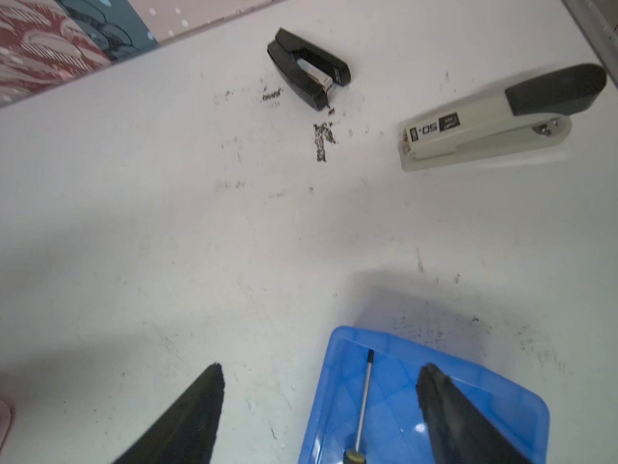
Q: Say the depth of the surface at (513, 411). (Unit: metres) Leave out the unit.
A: 0.164
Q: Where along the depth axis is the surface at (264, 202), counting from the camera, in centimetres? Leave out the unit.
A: 28.9
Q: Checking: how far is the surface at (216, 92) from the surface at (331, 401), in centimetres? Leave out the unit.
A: 35.7
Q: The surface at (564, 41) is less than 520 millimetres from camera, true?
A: yep
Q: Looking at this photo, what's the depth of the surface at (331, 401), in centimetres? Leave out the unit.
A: 21.7
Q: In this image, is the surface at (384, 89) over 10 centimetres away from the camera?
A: yep
